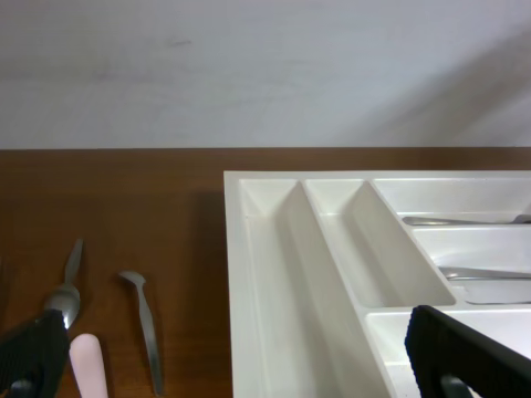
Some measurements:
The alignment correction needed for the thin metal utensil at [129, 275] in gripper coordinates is 11 centimetres to the left and 15 centimetres down.
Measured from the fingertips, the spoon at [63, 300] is 26 centimetres away.
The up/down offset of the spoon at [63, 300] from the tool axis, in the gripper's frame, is 14 centimetres down.
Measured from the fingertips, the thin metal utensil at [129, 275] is 27 centimetres away.
